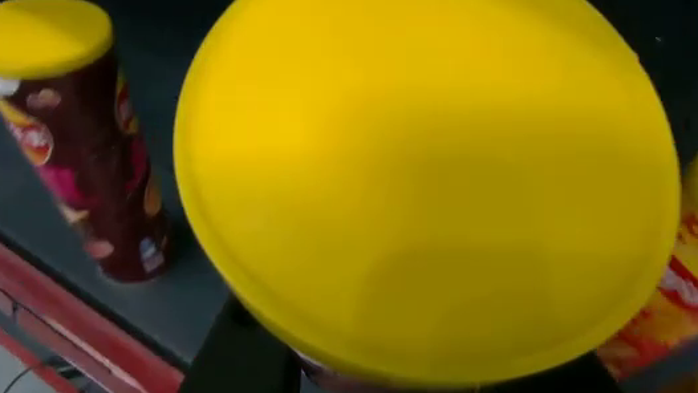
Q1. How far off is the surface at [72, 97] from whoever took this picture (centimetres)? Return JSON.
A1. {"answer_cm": 20.7}

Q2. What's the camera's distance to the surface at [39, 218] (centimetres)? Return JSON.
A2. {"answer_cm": 37.7}

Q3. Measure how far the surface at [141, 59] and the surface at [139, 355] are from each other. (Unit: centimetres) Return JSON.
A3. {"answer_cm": 40.3}

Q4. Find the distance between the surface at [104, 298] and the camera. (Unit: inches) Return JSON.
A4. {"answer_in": 13.2}

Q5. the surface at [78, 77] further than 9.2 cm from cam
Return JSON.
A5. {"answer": true}

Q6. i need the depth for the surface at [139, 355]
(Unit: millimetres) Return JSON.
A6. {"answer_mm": 311}

